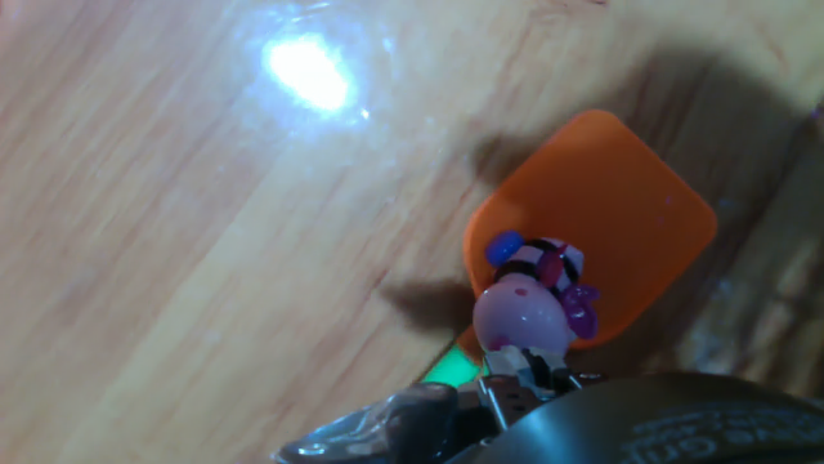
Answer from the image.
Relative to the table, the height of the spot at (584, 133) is 3.7 cm.
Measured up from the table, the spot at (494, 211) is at 2.4 cm.
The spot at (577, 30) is 0.0 cm above the table.
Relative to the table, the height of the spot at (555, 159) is 3.2 cm.
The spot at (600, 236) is 3.2 cm above the table.
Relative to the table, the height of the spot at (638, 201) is 3.7 cm.
